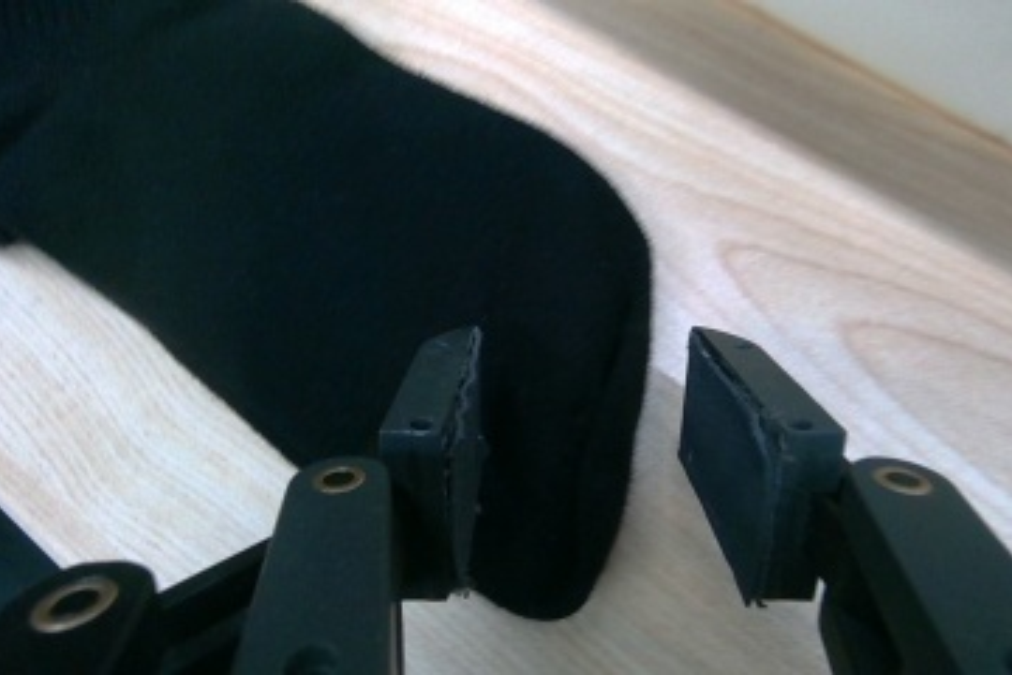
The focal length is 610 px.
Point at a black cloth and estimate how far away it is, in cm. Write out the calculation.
Location: (305, 206)
Endpoints: (206, 384), (417, 79)
Size in the image = sqrt((417 - 206)^2 + (384 - 79)^2) = 371 px
Physical size ≈ 8.5 cm
Depth = focal length * physical size / size in the image = 610 * 8.5 / 371 = 14.0 cm
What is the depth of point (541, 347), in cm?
12.7
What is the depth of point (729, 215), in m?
0.13
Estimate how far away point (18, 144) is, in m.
0.14
